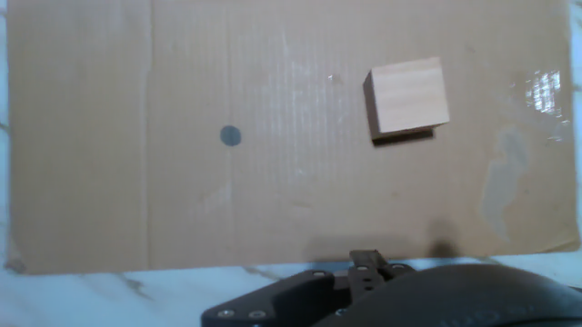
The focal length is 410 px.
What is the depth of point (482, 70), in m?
0.421
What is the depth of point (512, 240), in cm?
41.6
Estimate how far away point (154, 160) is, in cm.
42.6
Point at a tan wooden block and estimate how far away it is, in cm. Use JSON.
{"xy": [406, 105], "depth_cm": 36.2}
